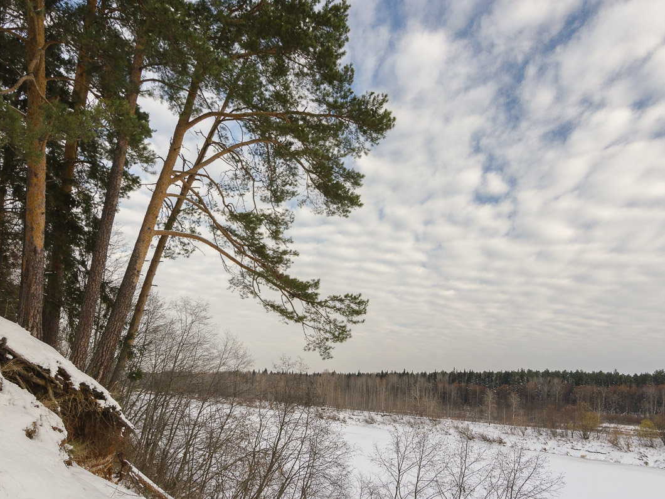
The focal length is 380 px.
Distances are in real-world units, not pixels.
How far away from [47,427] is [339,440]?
1377 cm

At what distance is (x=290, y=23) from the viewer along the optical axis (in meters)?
6.60

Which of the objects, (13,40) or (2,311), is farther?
(2,311)

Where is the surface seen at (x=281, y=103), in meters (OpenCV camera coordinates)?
(-0.95, -2.77, 7.24)

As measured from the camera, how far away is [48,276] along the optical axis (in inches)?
323

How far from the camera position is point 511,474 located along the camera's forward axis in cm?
1334

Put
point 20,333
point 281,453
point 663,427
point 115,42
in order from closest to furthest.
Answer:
point 20,333 → point 115,42 → point 281,453 → point 663,427

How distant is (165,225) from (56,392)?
5003 millimetres

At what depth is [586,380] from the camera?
7715cm

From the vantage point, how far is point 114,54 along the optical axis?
6.21m

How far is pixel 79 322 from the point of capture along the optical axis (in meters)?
6.53

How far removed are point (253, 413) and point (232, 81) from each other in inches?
495

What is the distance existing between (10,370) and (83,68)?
6.21 m

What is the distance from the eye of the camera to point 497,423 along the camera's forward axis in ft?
160

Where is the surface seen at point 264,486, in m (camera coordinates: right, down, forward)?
(-2.11, 7.37, 11.87)

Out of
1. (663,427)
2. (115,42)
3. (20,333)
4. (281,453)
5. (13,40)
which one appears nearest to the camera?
(20,333)

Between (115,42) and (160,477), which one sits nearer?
(115,42)

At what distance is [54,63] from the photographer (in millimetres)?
7887

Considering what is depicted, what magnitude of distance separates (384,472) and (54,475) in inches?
802

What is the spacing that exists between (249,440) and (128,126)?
1097 cm

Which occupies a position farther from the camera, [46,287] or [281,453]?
[281,453]

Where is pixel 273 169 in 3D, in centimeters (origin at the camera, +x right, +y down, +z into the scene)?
(-131, -178, 855)

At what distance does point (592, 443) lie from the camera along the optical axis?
35.6 m
